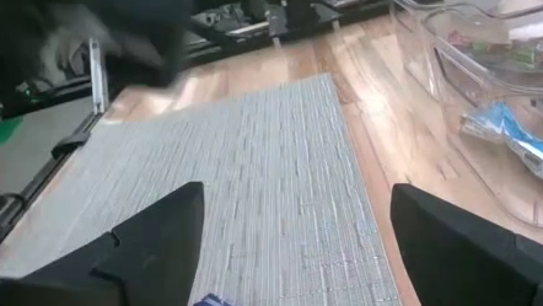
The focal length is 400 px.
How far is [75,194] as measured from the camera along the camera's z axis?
45.7 centimetres

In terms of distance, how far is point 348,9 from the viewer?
71.3 centimetres

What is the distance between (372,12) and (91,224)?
55.9 cm

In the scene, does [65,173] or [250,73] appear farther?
[250,73]

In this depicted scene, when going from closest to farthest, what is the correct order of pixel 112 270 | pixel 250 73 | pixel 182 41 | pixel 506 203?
pixel 112 270, pixel 182 41, pixel 506 203, pixel 250 73

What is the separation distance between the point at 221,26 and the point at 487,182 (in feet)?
2.062

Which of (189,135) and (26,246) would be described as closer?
(26,246)

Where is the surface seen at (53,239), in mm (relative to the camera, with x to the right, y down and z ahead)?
(-216, 85, 394)

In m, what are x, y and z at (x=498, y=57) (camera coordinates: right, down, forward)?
(0.226, -0.096, 0.397)

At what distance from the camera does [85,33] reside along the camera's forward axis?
156 mm

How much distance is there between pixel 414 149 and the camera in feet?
1.181

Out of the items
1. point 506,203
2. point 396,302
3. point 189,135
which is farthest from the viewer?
point 189,135

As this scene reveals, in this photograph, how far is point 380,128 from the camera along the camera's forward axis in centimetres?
40.3

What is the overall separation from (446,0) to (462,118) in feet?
0.885

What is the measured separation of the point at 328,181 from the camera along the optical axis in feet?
1.169

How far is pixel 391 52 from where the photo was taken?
546mm

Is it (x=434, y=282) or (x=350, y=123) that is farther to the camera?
(x=350, y=123)

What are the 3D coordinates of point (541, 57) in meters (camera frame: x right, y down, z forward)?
(0.261, -0.093, 0.385)

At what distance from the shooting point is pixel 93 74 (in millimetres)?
701

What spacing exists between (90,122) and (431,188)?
53.2cm

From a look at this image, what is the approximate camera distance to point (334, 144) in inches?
15.73

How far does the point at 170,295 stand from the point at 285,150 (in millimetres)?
339

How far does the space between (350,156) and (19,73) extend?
11.24 inches
